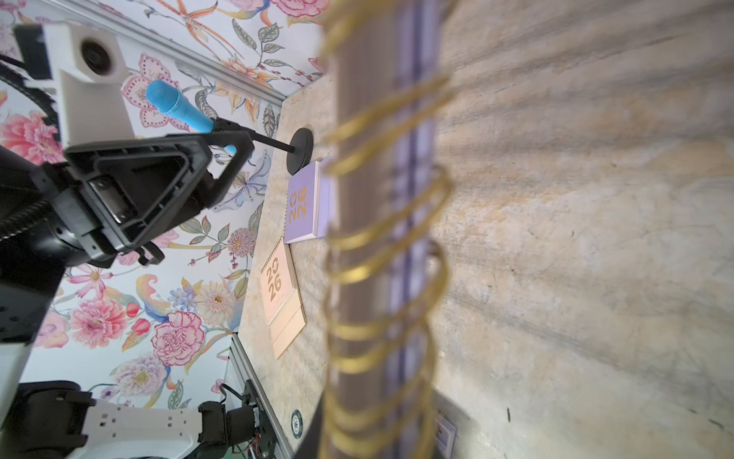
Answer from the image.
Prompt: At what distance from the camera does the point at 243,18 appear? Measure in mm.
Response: 516

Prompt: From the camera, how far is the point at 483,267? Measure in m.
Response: 0.258

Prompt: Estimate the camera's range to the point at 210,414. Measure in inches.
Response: 21.1

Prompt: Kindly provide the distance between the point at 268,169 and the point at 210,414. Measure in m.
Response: 0.636

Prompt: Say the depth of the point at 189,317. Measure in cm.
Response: 79.6

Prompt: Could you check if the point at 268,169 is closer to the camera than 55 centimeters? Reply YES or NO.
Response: NO

